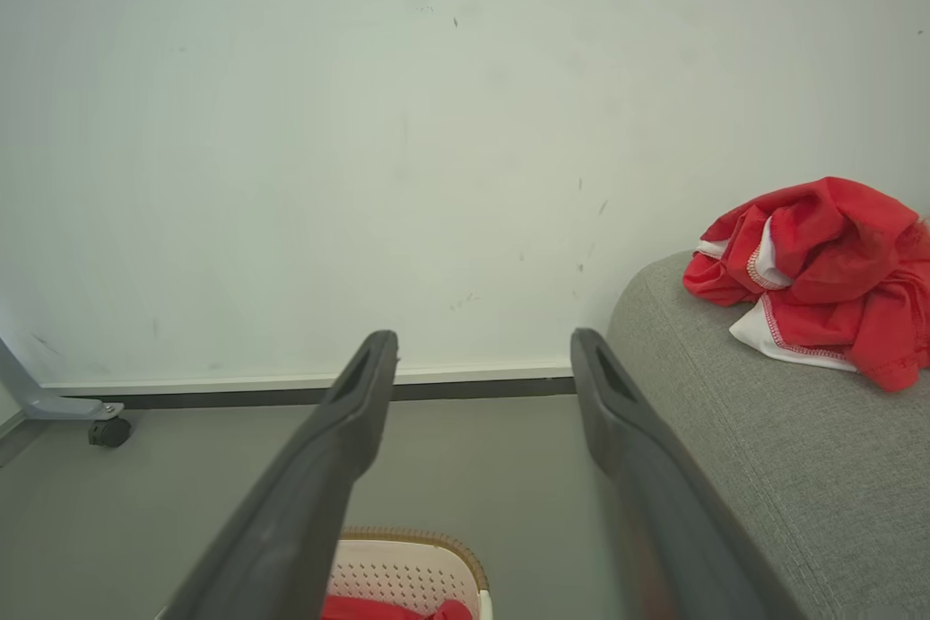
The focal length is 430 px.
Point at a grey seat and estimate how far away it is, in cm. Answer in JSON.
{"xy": [895, 491], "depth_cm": 22.8}
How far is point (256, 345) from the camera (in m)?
0.787
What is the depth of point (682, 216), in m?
0.631
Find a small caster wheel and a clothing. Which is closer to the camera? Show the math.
Small caster wheel: at (109, 432), depth ≈ 77.9 cm
Clothing: at (819, 253), depth ≈ 29.7 cm
Depths: 29.7 < 77.9
Closer to the camera: clothing
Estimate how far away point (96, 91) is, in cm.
57.1
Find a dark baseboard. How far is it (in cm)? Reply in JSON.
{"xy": [536, 385], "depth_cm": 80.0}
